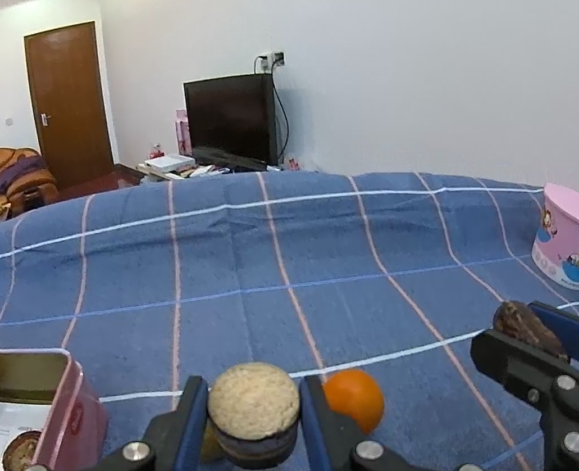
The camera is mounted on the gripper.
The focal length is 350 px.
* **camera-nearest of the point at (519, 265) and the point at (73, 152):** The point at (519, 265).
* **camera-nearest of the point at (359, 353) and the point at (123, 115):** The point at (359, 353).
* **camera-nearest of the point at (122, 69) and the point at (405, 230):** The point at (405, 230).
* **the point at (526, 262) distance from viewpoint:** 13 inches.
